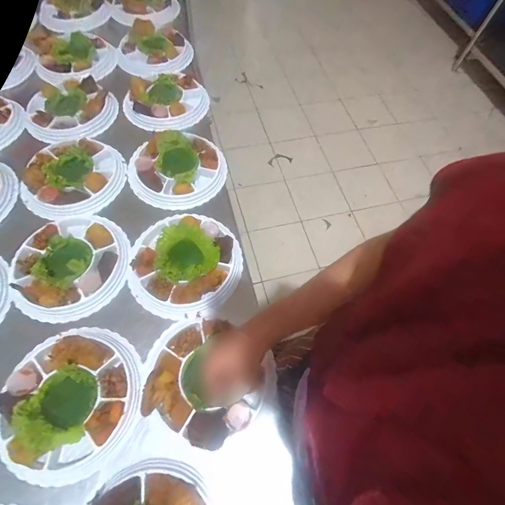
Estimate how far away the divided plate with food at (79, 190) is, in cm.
68.9
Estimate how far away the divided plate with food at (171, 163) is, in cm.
72.0
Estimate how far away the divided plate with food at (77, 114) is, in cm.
79.3
